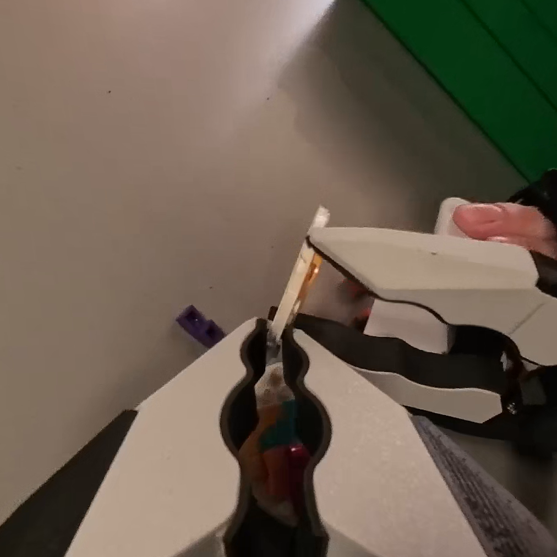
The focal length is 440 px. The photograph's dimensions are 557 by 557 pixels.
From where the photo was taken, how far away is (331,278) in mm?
219

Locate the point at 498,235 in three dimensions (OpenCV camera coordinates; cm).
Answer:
(7.5, -1.2, 15.8)

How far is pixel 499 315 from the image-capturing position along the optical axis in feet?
0.442

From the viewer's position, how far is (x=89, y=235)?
16.3 centimetres

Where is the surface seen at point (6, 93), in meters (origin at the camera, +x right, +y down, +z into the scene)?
(-0.098, -0.063, 0.179)

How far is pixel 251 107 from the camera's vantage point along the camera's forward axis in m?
0.258

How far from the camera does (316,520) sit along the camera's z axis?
6.6cm

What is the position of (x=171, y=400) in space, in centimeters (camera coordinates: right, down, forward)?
(-2.4, 2.8, 9.4)

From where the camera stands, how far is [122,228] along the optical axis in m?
0.172

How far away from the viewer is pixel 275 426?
150 millimetres

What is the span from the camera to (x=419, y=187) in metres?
0.314

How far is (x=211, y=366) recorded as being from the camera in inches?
4.25
